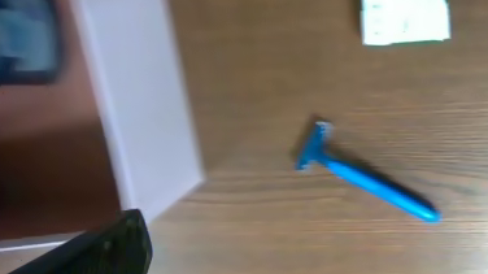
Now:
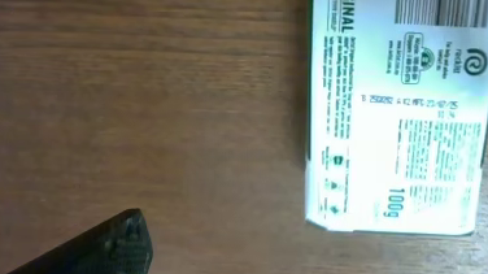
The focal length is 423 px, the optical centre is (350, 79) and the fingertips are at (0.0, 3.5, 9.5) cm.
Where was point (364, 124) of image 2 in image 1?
out of view
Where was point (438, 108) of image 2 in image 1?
out of view
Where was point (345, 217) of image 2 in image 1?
[383, 36]
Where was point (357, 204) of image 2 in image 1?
[388, 28]
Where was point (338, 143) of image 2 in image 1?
out of view
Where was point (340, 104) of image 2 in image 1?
out of view
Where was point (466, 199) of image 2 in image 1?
[441, 18]
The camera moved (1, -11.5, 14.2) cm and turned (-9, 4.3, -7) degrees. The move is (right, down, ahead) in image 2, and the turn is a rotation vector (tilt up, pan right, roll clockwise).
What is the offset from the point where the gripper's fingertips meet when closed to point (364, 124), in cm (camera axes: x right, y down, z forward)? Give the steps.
In image 1: out of view, so can't triangulate
Depth by eye ≈ 12.7 cm
Right of the camera = (x - centre x) × depth / focal length = (364 - 350) × 12.7 / 423 = 0.4 cm
Down from the camera = (y - centre y) × depth / focal length = (124 - 79) × 12.7 / 423 = 1.4 cm
From the fingertips = (right, down, depth) - fingertips = (0.4, 1.4, 12.7) - (0.0, 3.5, 9.5) = (0.4, -2.1, 3.2) cm
Between the fingers? no
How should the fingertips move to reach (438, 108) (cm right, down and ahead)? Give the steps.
In image 1: out of view, so can't triangulate
Depth by eye ≈ 12.4 cm
Right of the camera = (x - centre x) × depth / focal length = (438 - 350) × 12.4 / 423 = 2.6 cm
Down from the camera = (y - centre y) × depth / focal length = (108 - 79) × 12.4 / 423 = 0.9 cm
From the fingertips = (right, down, depth) - fingertips = (2.6, 0.9, 12.4) - (0.0, 3.5, 9.5) = (2.6, -2.6, 2.9) cm
Between the fingers? no
